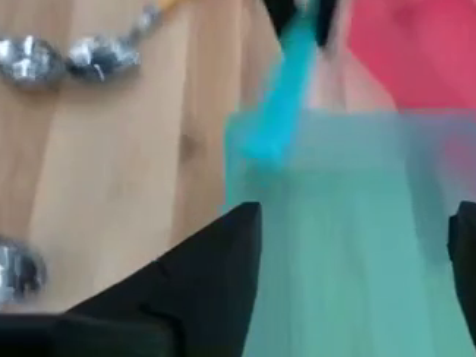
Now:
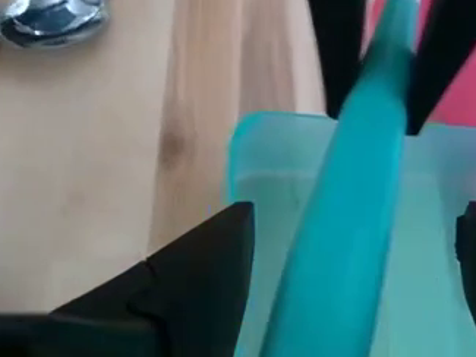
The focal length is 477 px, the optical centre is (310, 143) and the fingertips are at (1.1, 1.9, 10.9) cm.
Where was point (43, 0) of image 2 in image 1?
[92, 46]
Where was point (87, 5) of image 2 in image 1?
[124, 48]
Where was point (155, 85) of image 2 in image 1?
[175, 105]
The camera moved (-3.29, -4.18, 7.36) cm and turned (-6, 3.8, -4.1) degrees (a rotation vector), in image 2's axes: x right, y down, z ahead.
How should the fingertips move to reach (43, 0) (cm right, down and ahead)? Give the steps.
In image 1: (92, 46)
Lens distortion: small
Without the rotation = (92, 46) rotated by (6, -3.8, 4.1) degrees = (55, -29)
Shift in y = -29 - 0 = -29 px
Pixels from centre = -29 - 143 = -172 px
Depth = (focal length · move down - pixels from centre · move ahead) / shift = (477 · (-4.18) - (-172) · 7.36) / (-29) = (-1993.86 - (-1265.92)) / (-29) = -727.94 / (-29) = 25.1 cm
Right of the camera ≈ -14.3 cm
Down from the camera ≈ -7.6 cm
Offset = (right, down, depth) - fingertips = (-14.3, -7.6, 25.1) - (1.1, 1.9, 10.9) = (-15.4, -9.5, 14.2) cm
If I closed now, would that point be between the fingertips? no
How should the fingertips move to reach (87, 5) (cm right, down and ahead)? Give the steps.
In image 1: (124, 48)
Lens distortion: small
Without the rotation = (124, 48) rotated by (6, -3.8, 4.1) degrees = (90, -24)
Shift in y = -24 - 5 = -29 px
Pixels from centre = -24 - 143 = -167 px
Depth = (focal length · move down - pixels from centre · move ahead) / shift = (477 · (-4.18) - (-167) · 7.36) / (-29) = (-1993.86 - (-1229.12)) / (-29) = -764.74 / (-29) = 26.4 cm
Right of the camera ≈ -12.5 cm
Down from the camera ≈ -7.8 cm
Offset = (right, down, depth) - fingertips = (-12.5, -7.8, 26.4) - (1.1, 1.9, 10.9) = (-13.6, -9.7, 15.5) cm
If I closed now, would that point be between the fingertips? no
